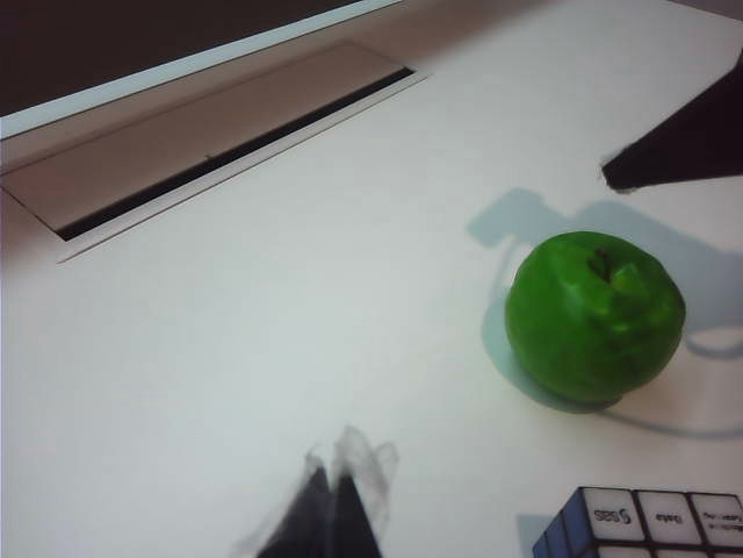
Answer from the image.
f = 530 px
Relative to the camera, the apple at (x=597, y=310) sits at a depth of 22.6 cm.
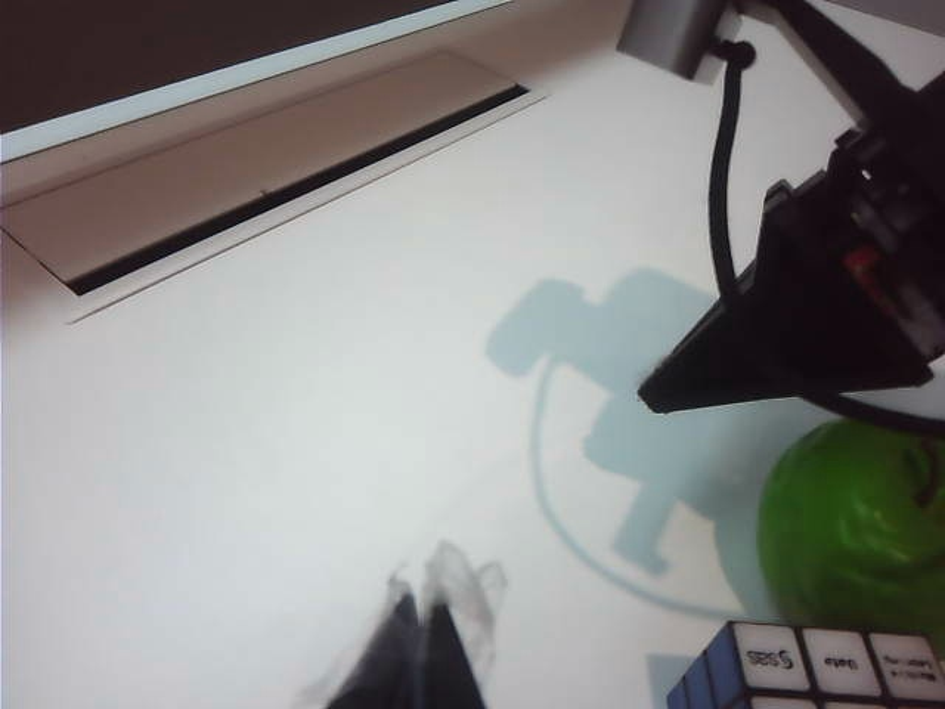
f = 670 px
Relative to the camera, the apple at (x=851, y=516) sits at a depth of 20.6 cm.
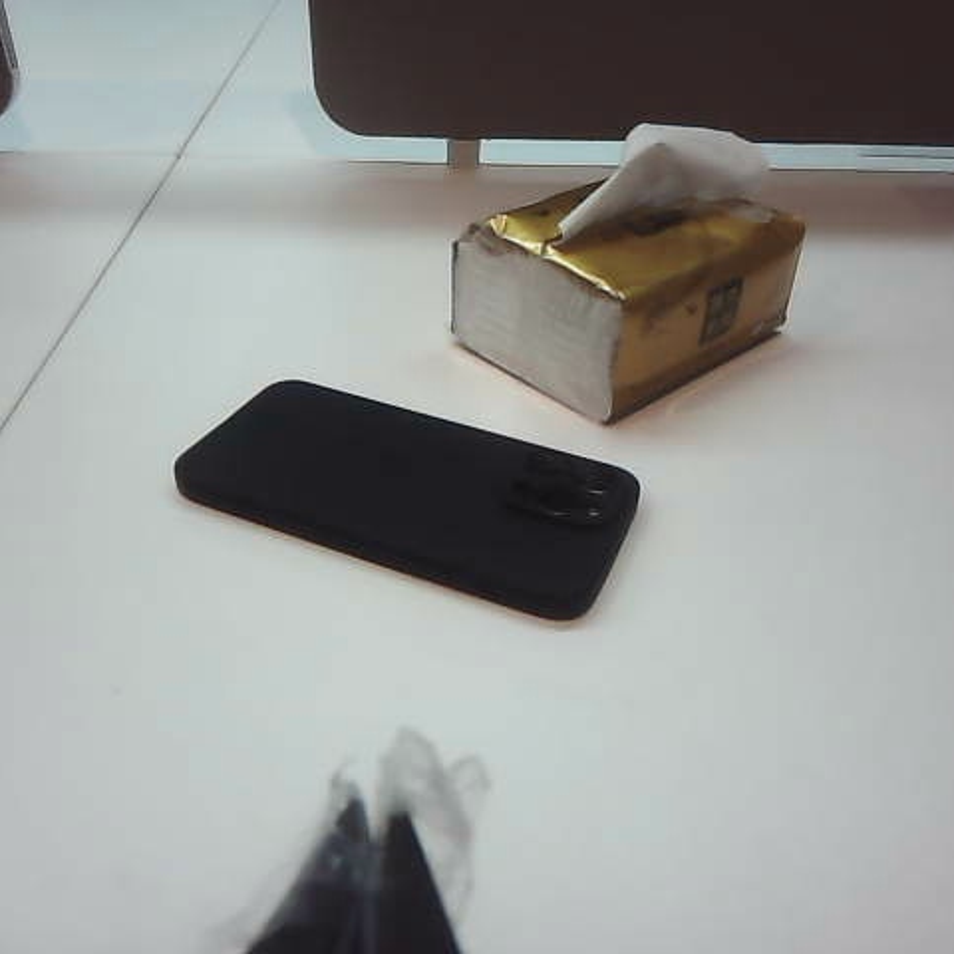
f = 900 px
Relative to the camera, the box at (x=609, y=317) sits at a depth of 35.1 cm.
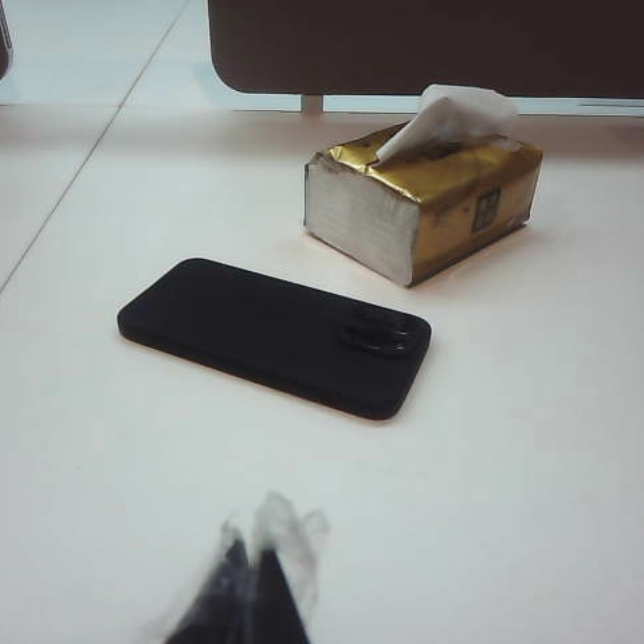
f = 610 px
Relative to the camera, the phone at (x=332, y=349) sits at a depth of 31.2 cm.
